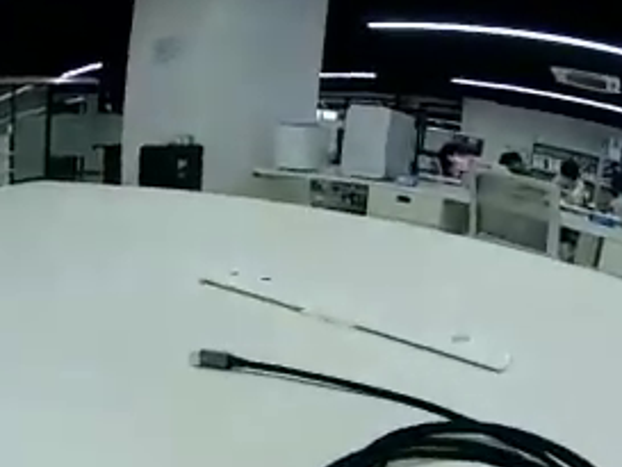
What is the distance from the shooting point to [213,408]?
24.6 cm

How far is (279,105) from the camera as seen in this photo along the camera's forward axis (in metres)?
3.464

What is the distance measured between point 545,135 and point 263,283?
5.680 meters

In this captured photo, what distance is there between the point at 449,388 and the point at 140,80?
3.622 metres

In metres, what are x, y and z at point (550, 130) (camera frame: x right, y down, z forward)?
(2.801, -1.371, 5.210)

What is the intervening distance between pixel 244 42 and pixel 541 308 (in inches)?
118.57

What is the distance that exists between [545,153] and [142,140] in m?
4.401

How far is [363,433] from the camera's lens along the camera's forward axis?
234mm

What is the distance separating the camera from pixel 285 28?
337.5cm

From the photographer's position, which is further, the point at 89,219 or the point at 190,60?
the point at 190,60

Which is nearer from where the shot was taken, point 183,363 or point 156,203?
point 183,363

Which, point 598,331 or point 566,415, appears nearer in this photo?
point 566,415

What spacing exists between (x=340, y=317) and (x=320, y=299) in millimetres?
46

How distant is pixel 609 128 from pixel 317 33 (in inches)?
144.05

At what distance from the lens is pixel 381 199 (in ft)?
8.078

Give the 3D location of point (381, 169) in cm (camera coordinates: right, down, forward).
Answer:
(36.8, -34.6, 252.9)

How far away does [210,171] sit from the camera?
3078 millimetres

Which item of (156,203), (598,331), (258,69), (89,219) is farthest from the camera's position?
(258,69)

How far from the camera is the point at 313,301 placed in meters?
0.441

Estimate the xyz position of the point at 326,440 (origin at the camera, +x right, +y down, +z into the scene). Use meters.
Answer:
(0.008, 0.103, 0.225)

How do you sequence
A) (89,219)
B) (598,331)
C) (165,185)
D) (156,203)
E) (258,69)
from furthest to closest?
(258,69), (165,185), (156,203), (89,219), (598,331)

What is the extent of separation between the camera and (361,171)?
102.22 inches

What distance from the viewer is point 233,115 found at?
10.259 feet
